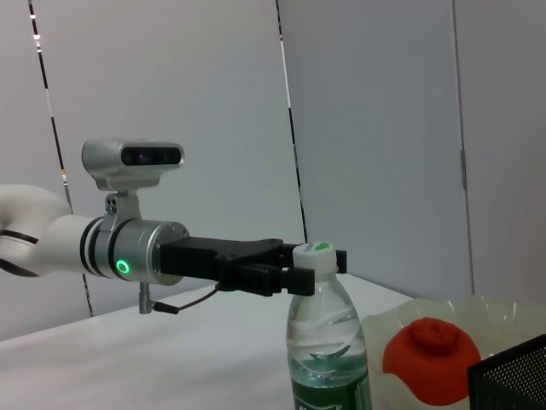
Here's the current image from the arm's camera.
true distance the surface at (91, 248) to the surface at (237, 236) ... 20 in
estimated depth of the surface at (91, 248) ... 18 in
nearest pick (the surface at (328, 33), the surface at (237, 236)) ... The surface at (328, 33)
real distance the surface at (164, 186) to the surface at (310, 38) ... 14 in
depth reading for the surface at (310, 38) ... 34 in
